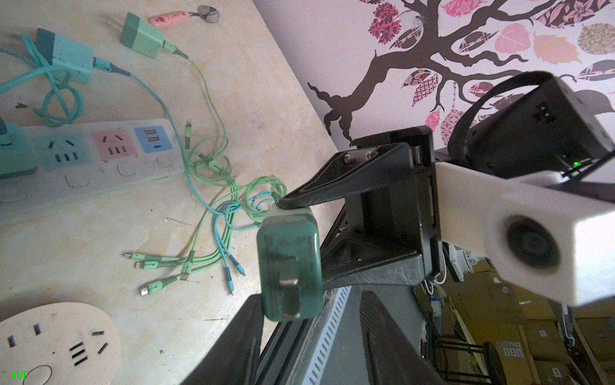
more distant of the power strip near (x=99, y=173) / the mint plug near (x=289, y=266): power strip
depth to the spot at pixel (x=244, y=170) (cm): 42
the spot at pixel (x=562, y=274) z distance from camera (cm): 8
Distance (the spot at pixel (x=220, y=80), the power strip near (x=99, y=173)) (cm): 29
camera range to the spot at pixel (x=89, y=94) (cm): 28
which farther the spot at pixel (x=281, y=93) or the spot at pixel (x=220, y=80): spot at pixel (x=281, y=93)
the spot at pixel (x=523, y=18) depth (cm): 50
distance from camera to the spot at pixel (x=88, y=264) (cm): 23
